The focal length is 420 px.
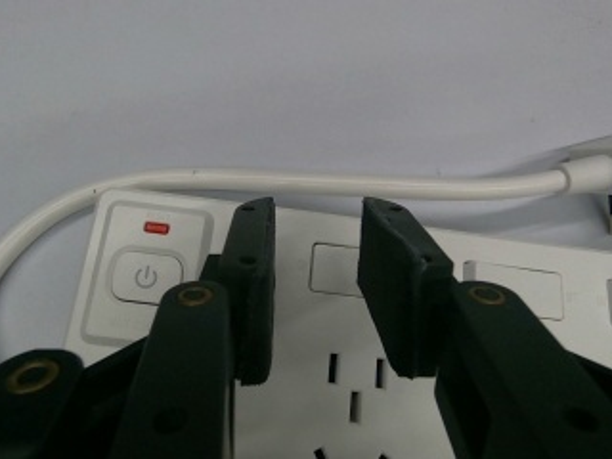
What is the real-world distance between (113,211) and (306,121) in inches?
3.01

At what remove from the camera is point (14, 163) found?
13.8 centimetres

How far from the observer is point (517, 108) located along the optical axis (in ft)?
0.55

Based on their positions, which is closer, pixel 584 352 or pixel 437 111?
pixel 584 352

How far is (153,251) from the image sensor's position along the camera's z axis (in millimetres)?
110

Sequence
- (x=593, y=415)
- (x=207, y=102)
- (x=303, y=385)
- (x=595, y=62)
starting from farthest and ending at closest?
(x=595, y=62)
(x=207, y=102)
(x=303, y=385)
(x=593, y=415)

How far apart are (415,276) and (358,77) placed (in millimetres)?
111

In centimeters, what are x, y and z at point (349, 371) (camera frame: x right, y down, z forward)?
(1.1, 3.8, 11.0)

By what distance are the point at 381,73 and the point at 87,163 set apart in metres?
0.11

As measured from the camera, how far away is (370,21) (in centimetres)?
16.8

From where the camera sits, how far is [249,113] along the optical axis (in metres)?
0.15

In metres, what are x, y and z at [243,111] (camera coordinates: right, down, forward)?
(-0.023, -0.043, 0.153)

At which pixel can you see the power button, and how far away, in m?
[146, 278], 0.108 m

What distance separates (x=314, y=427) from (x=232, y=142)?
0.319 feet

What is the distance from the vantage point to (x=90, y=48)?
0.15 metres

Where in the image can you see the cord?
(268,178)

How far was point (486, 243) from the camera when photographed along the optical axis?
12.3 centimetres

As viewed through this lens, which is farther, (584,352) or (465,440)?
(584,352)

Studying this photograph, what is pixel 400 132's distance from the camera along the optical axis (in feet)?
0.52
